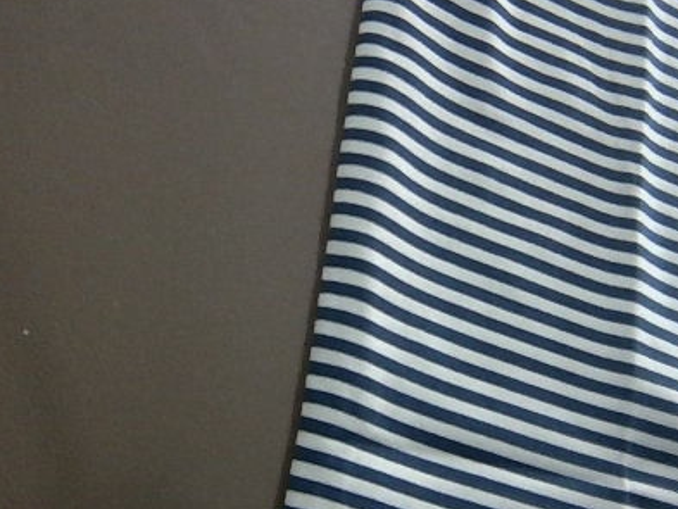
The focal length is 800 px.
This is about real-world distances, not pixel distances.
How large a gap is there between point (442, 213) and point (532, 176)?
0.031 meters

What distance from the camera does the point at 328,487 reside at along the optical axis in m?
0.179

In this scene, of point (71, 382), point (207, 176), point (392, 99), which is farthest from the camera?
point (392, 99)

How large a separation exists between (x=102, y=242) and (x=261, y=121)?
0.160 feet

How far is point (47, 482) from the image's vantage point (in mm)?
157

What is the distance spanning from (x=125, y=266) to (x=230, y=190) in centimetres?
3.1

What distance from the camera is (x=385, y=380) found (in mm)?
190

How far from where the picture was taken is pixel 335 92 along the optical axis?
0.665ft

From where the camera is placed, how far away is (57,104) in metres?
0.175

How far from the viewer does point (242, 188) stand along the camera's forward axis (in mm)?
187

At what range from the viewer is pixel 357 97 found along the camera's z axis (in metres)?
0.204

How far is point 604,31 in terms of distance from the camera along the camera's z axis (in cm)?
24.4

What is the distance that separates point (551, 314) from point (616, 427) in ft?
0.109

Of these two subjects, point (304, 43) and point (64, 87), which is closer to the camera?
point (64, 87)

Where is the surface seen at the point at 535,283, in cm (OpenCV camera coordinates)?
(5.1, 0.8, 21.5)

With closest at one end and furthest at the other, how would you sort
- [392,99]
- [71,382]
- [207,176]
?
1. [71,382]
2. [207,176]
3. [392,99]

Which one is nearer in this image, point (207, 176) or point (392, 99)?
point (207, 176)

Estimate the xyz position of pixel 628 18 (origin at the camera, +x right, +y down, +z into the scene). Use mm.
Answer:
(85, -70, 249)

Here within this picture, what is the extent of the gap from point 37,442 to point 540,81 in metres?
0.162

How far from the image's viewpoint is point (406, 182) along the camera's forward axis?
20.4 cm

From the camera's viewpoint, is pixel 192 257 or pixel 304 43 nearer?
pixel 192 257

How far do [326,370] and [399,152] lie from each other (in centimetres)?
5.9

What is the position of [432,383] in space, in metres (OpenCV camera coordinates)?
(0.022, 0.031, 0.196)
